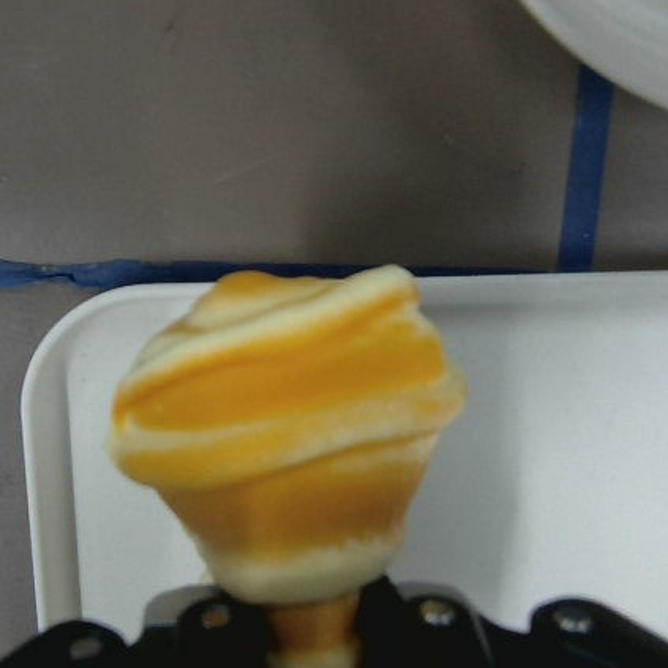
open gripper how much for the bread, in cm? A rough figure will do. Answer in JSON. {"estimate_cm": 6}
